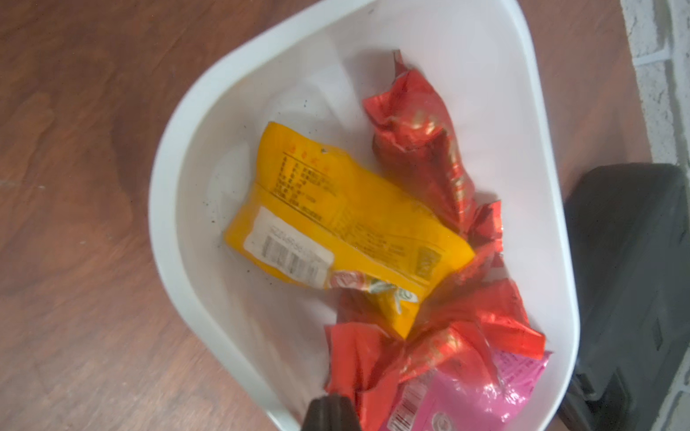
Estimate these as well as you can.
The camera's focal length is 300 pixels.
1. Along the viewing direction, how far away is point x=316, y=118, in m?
0.156 metres
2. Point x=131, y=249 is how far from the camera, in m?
0.125 metres
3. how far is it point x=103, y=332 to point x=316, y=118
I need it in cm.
13.5 centimetres
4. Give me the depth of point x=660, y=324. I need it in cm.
27.5 centimetres
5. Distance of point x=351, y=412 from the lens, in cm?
8.0 centimetres
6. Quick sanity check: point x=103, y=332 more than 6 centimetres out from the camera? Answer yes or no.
yes
